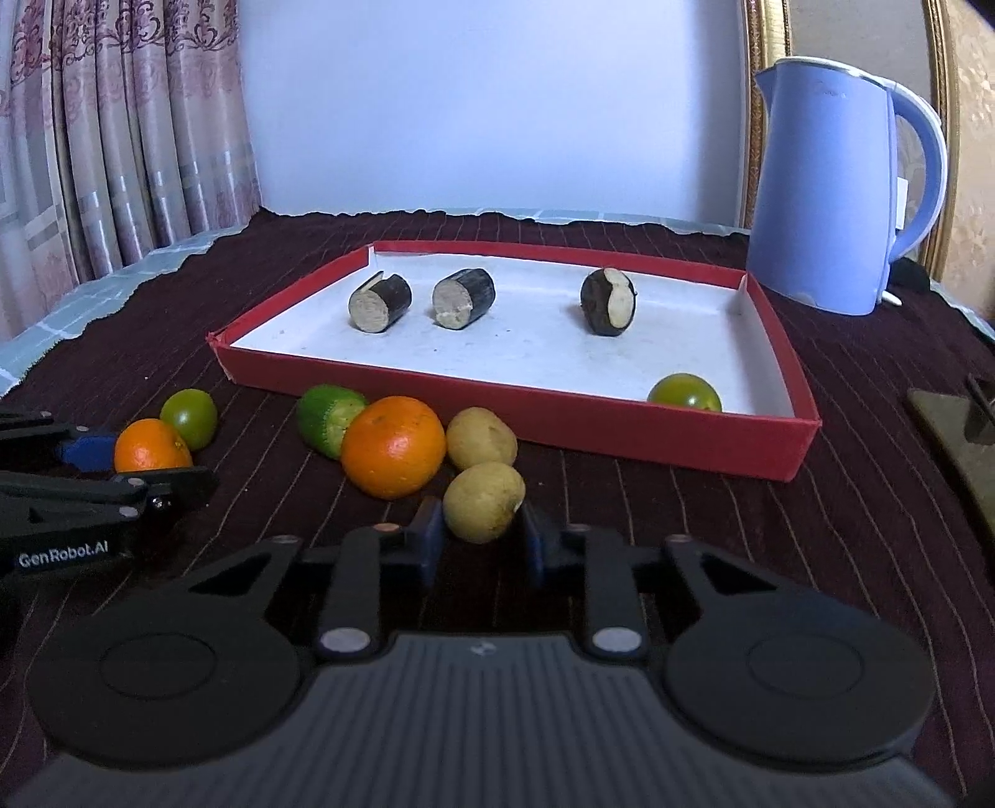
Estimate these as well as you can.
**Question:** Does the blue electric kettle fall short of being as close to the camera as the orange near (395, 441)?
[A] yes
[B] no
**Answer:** A

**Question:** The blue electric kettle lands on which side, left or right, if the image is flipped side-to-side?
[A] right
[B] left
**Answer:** B

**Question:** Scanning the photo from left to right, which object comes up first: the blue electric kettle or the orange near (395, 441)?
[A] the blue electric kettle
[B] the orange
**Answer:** B

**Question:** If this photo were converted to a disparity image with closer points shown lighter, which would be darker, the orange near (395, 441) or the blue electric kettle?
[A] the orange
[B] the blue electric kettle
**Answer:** B

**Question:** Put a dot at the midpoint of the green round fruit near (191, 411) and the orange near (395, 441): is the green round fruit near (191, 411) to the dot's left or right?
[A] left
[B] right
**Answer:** A

